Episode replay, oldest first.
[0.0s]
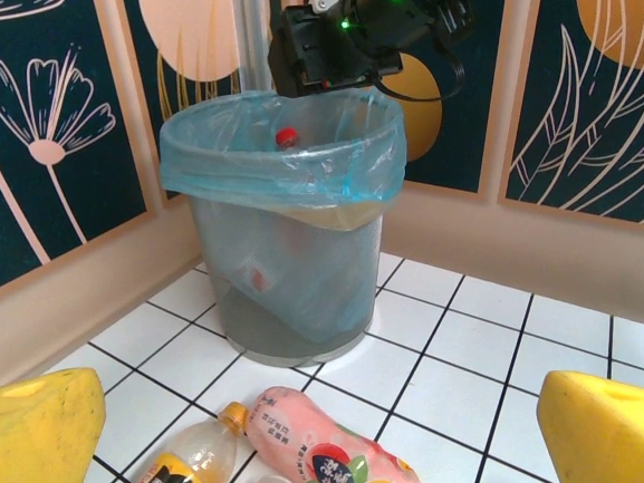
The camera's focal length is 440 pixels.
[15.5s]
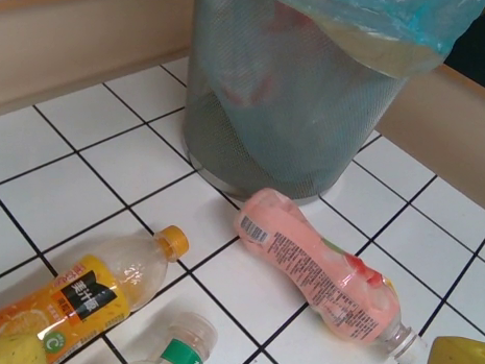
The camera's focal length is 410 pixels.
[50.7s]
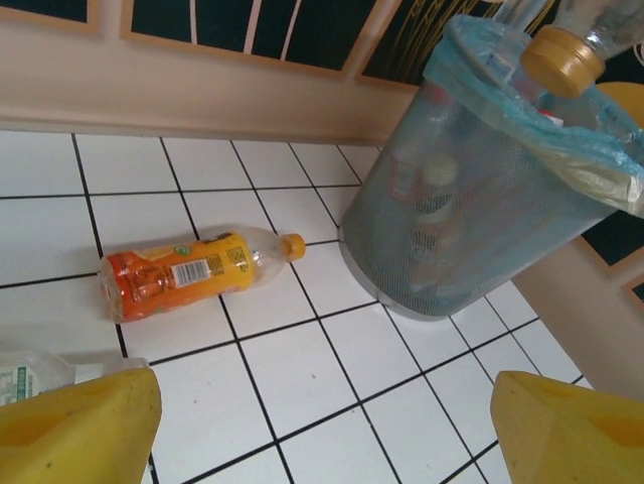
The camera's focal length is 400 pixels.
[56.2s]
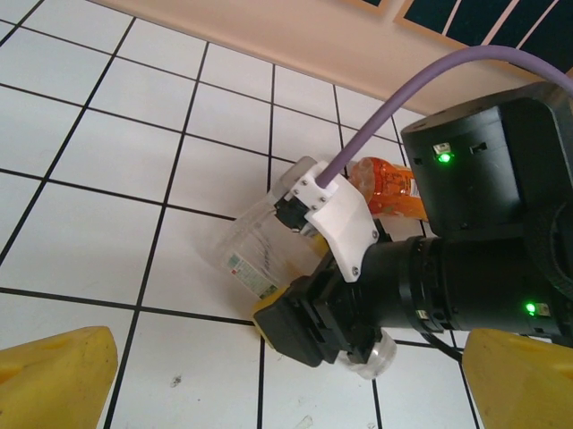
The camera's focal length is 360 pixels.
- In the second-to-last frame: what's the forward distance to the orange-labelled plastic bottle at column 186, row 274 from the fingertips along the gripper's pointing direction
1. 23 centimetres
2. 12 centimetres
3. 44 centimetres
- 1.
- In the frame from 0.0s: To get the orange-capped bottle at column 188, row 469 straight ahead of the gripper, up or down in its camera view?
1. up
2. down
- 2.
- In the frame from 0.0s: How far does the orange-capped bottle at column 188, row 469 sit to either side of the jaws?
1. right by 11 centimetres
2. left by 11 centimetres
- 2.
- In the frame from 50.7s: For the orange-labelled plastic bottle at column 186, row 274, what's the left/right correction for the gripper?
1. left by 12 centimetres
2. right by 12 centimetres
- 1.
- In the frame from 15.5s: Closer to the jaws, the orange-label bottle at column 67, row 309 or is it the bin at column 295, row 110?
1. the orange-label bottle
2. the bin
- 1.
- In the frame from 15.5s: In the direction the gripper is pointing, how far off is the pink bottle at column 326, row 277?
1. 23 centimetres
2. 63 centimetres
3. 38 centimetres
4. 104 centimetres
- 1.
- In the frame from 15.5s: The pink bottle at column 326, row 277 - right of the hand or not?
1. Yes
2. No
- 1.
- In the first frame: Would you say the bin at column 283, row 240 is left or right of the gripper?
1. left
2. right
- 1.
